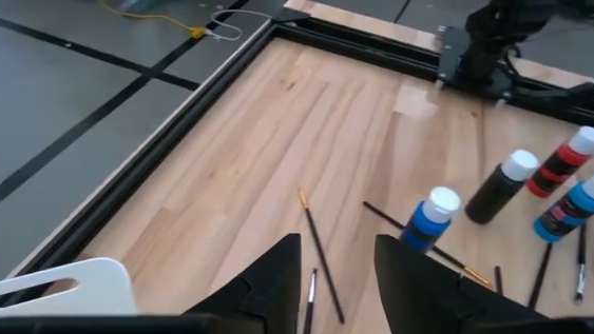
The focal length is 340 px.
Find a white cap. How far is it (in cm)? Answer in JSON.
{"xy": [520, 164], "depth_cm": 34.4}
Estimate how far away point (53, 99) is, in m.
1.667
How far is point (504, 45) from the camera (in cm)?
52.4
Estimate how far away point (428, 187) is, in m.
0.442
